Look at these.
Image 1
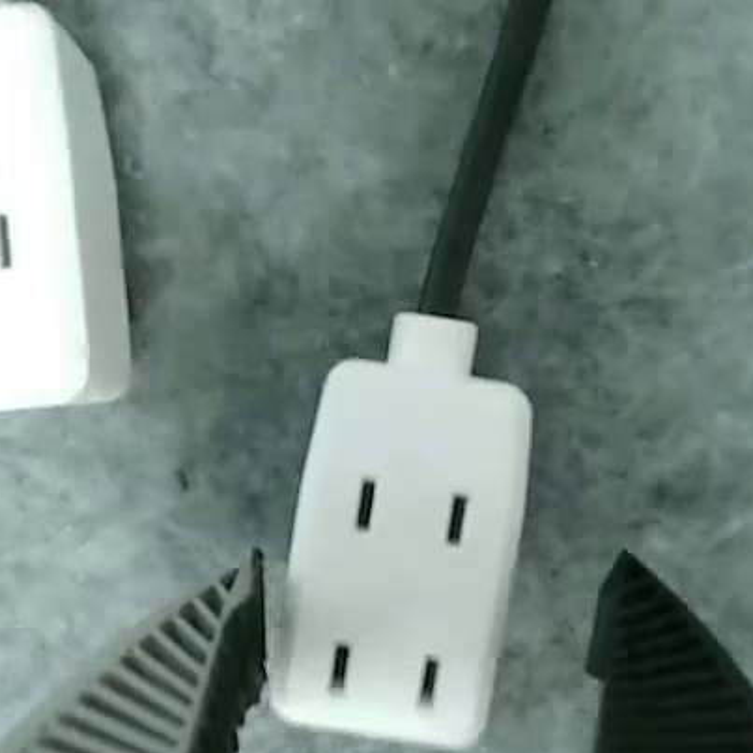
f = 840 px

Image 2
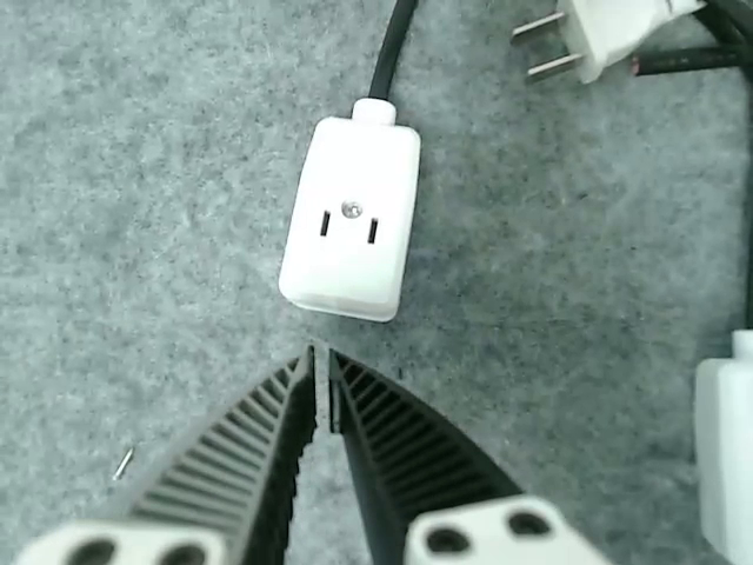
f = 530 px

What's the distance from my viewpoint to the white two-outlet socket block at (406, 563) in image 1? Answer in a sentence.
It's 0.109 m away.
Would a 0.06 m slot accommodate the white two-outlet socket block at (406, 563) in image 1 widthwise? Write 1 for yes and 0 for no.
1
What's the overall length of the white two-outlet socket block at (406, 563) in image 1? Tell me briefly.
0.056 m or so.
